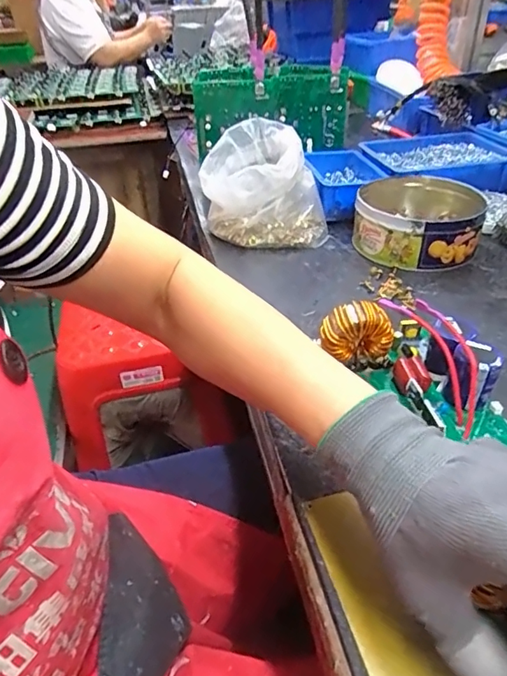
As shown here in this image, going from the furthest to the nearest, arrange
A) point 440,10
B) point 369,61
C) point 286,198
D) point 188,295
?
point 369,61 > point 440,10 > point 286,198 > point 188,295

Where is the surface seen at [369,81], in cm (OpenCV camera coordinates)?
(27.7, -61.2, 119.6)

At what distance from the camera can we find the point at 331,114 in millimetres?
838

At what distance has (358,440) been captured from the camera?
26.6 cm

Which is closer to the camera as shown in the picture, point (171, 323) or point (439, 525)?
point (439, 525)

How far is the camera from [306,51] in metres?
1.368

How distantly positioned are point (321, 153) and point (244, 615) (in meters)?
0.682

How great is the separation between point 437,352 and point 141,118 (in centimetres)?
116.0

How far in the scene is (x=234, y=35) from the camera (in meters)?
1.682

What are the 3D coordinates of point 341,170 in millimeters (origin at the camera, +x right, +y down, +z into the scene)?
(143, -271, 813)

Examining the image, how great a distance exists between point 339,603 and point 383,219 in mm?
421

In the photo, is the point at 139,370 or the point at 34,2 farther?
the point at 34,2

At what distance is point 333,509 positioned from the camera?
1.075ft

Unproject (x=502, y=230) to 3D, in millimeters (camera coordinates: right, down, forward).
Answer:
(313, -135, 630)

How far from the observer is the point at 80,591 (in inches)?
12.55

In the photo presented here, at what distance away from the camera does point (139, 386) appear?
3.074 ft

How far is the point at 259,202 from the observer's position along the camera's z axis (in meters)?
0.625

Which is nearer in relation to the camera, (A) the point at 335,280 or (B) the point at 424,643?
(B) the point at 424,643

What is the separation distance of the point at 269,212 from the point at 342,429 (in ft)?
1.418

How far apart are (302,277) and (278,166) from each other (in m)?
0.144

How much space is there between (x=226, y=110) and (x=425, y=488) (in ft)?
2.414

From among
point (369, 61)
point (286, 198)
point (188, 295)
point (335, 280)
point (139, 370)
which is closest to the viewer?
point (188, 295)

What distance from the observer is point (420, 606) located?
8.98 inches
